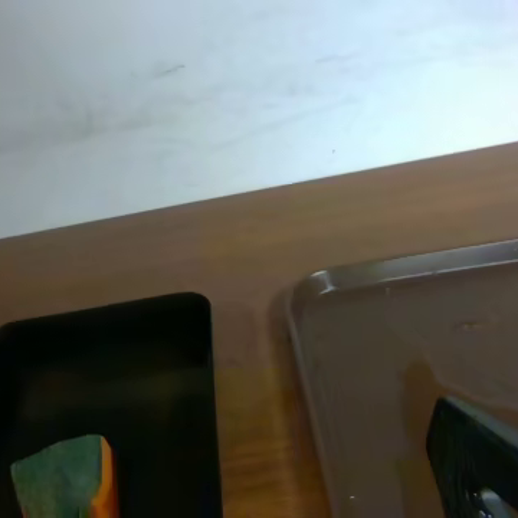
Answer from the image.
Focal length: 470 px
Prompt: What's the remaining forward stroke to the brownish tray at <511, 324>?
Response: 0.205 m in the pointing direction.

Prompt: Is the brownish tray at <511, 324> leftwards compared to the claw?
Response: No

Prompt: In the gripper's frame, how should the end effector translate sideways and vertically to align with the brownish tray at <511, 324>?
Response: Shift 0.221 m to the right and 0.114 m down.

